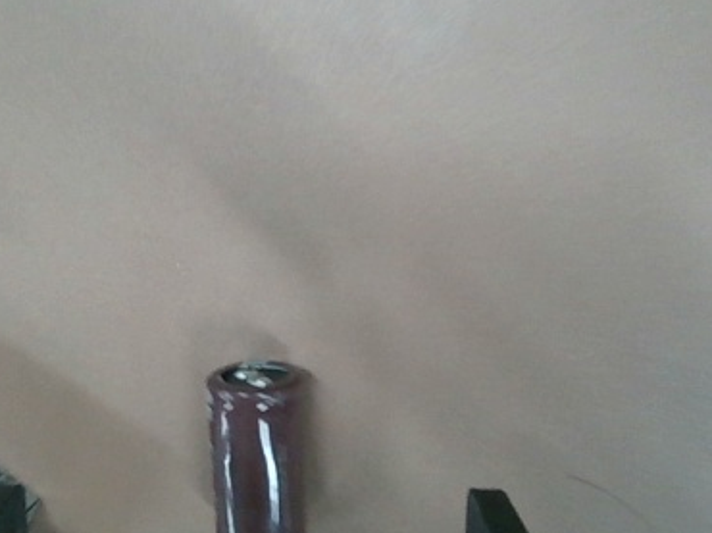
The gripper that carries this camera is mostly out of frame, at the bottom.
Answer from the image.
Determine whether the electrolytic capacitor is within 100 mm of the end-effector fingertips. Format: JSON
Answer: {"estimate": true}
